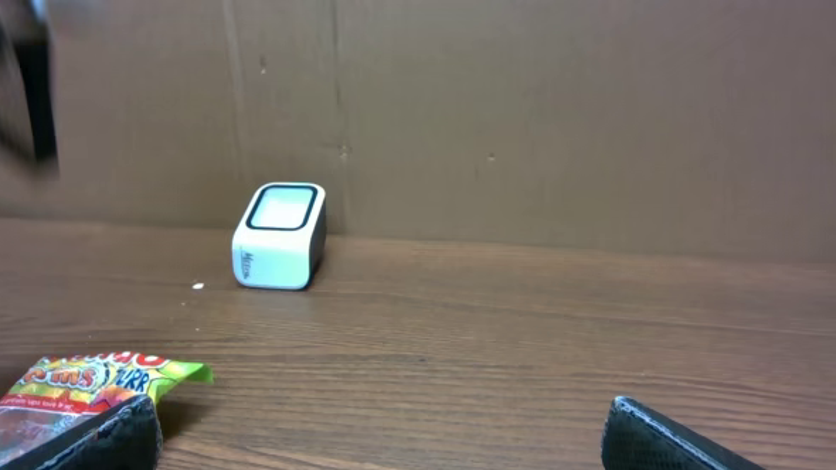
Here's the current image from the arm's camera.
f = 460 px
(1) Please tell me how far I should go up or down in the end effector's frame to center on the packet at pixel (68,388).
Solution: down: 141 millimetres
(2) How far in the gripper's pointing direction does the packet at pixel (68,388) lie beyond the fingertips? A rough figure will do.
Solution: 170 millimetres
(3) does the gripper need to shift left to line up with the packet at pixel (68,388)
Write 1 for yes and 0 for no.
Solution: 1
